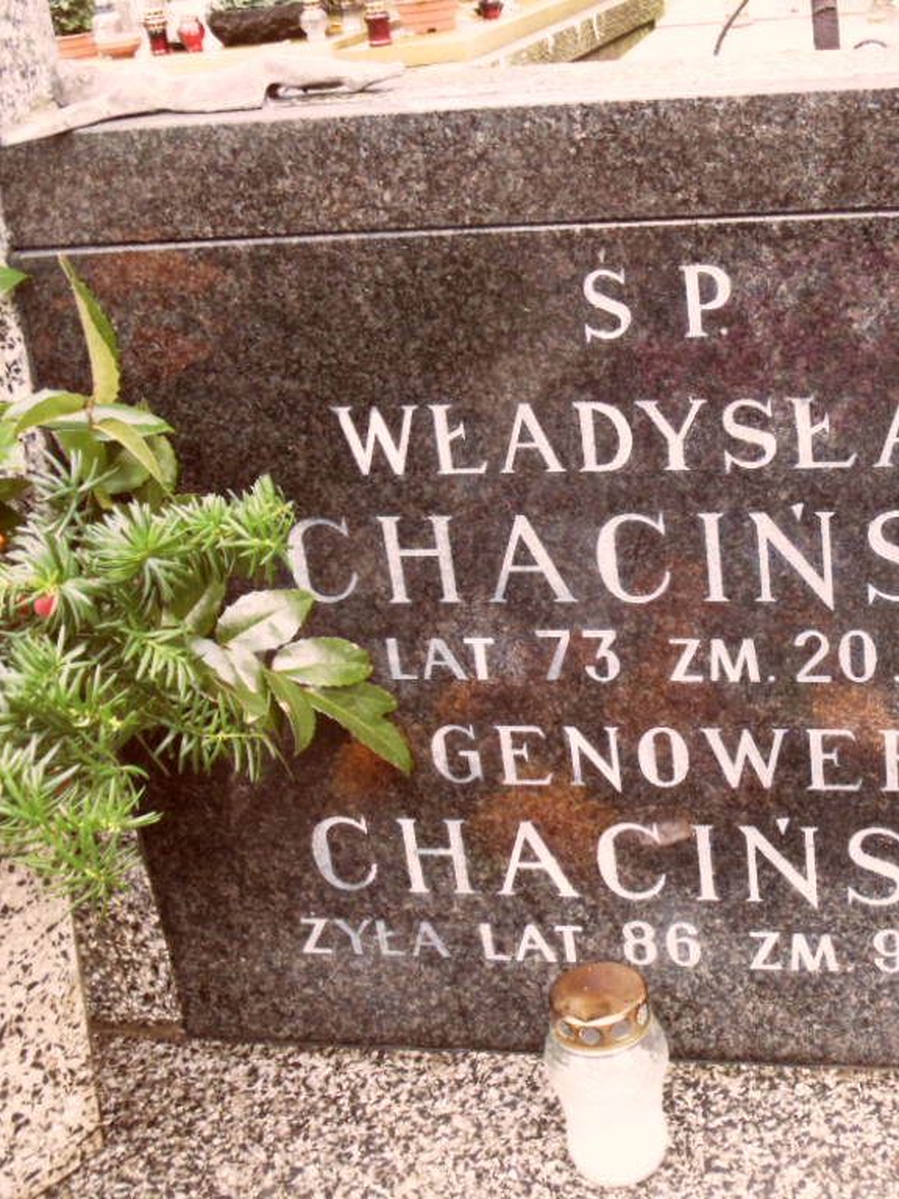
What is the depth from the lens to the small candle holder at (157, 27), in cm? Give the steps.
Opposite edges: (153, 0), (157, 55)
True span parallel to the image plane ~ 16.2 cm
Span in the image = sqrt((157 - 153)**2 + (55 - 0)**2) = 55 px
Focal length ~ 1840 px
Distance from the camera = focal length * true span / span in the image = 1840 * 16.2 / 55 = 542.0 cm
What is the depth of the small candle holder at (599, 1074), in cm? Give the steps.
Opposite edges: (608, 961), (606, 1188)
True span parallel to the image plane ~ 13.2 cm
Span in the image = sqrt((608 - 606)**2 + (1188 - 961)**2) = 227 px
Distance from the camera = focal length * true span / span in the image = 1840 * 13.2 / 227 = 107.0 cm
